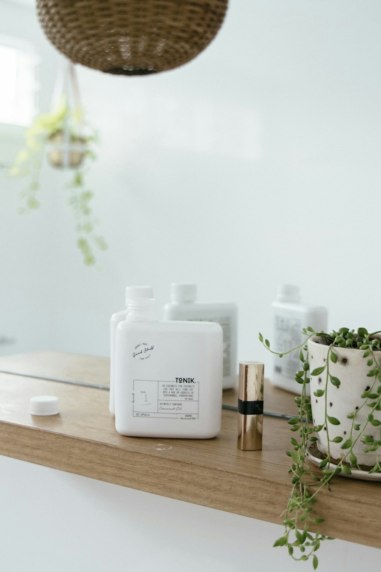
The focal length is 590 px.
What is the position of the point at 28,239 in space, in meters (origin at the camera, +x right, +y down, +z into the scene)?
(-0.48, -0.14, 1.76)

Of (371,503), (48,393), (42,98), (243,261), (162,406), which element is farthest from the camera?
(42,98)

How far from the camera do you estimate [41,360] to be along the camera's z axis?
1.10 meters

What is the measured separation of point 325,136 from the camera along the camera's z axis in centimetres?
112

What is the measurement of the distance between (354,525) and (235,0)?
111 centimetres

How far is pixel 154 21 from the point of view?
0.76 m

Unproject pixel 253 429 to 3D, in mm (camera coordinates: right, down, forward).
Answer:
(63, 146, 601)

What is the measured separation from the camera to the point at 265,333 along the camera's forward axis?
108 cm

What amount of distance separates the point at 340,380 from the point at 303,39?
0.86 meters

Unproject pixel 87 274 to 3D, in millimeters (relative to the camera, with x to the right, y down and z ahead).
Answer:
(-287, -31, 1659)

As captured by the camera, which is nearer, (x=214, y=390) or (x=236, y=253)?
(x=214, y=390)

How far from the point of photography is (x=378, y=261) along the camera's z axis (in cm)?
100

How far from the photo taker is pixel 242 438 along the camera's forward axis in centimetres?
60

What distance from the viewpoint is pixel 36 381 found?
3.13ft

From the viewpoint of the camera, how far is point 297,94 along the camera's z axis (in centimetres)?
116

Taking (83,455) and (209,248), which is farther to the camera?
(209,248)

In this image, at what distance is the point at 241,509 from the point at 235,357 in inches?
14.6

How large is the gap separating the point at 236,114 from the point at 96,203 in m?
0.53

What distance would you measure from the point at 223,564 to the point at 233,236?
0.77 m

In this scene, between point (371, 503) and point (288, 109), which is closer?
point (371, 503)

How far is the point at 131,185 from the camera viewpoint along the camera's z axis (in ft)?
5.02

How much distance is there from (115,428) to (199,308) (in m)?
0.25

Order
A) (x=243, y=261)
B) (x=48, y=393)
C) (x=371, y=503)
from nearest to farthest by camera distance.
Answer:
(x=371, y=503)
(x=48, y=393)
(x=243, y=261)
